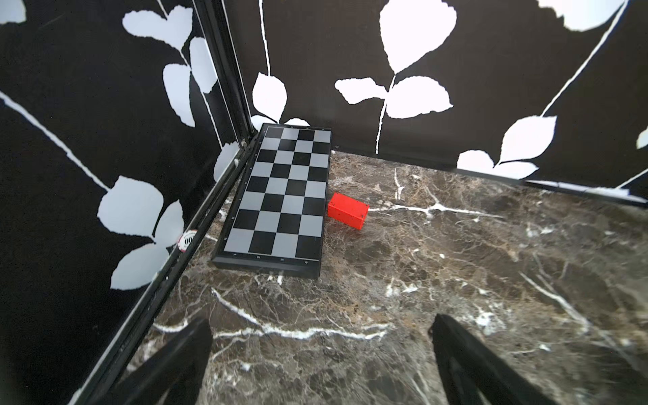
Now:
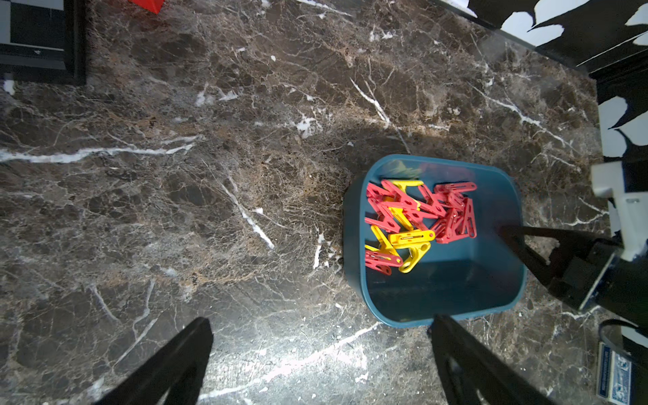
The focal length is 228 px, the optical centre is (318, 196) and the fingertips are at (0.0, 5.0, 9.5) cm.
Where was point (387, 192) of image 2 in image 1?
out of view
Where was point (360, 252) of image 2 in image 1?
out of view
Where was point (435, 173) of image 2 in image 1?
out of view
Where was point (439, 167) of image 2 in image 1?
out of view
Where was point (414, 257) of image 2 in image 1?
out of view
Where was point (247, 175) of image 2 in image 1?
[435, 372]
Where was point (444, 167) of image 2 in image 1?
out of view
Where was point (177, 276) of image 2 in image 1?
out of view
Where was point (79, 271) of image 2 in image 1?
out of view
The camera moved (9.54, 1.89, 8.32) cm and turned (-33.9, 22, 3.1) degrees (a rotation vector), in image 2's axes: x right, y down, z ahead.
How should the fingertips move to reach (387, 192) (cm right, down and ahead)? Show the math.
Same point in image 1: out of view, so can't triangulate
Depth by eye ~ 29.0 cm
Right of the camera = (x - centre x) * depth / focal length = (387 - 318) * 29.0 / 228 = 8.8 cm
Down from the camera = (y - centre y) * depth / focal length = (192 - 196) * 29.0 / 228 = -0.5 cm
Offset = (right, down, depth) - fingertips = (8.8, -0.5, 29.0) - (0.0, 5.0, 9.5) = (8.8, -5.5, 19.5) cm
Would closing now pinch that exact spot? no
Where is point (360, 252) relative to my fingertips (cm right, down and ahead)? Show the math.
Same point in image 1: out of view, so can't triangulate
Depth by eye ~ 21.7 cm
Right of the camera ~ 4.0 cm
Down from the camera ~ 5.0 cm
Offset = (right, down, depth) - fingertips = (4.0, 5.0, 21.7) - (0.0, 5.0, 9.5) = (4.0, 0.0, 12.2) cm
Would closing now pinch that exact spot? no
